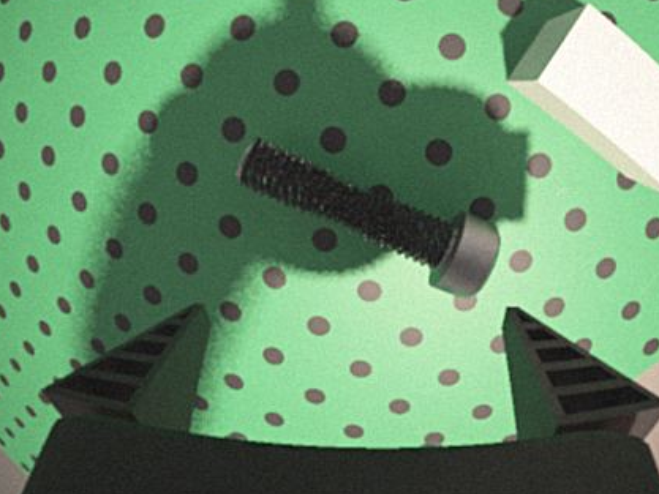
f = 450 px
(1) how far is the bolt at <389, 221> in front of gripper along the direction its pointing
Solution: 4.6 centimetres
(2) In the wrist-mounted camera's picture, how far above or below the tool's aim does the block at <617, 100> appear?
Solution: up: 5.2 centimetres
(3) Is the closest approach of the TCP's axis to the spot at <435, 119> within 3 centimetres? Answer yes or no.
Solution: no
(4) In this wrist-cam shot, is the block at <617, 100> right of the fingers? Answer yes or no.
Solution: yes
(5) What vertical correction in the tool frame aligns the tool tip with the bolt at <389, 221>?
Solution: up: 0.2 centimetres
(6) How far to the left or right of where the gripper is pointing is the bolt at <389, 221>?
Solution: right: 1.1 centimetres
